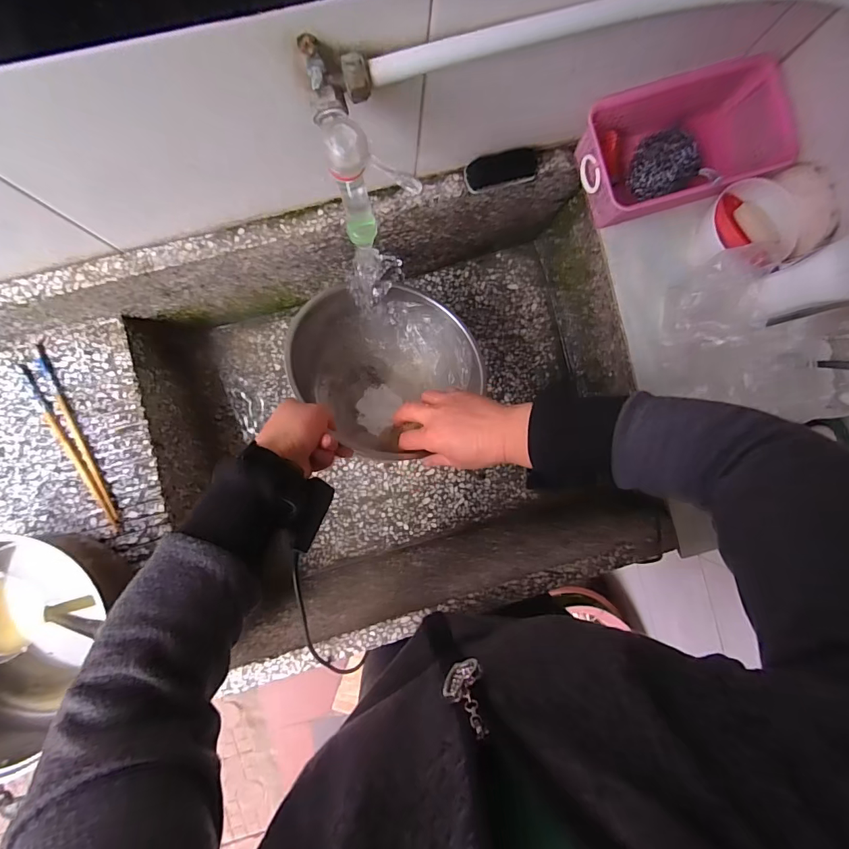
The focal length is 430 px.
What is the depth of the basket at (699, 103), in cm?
45.9
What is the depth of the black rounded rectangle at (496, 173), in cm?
48.0
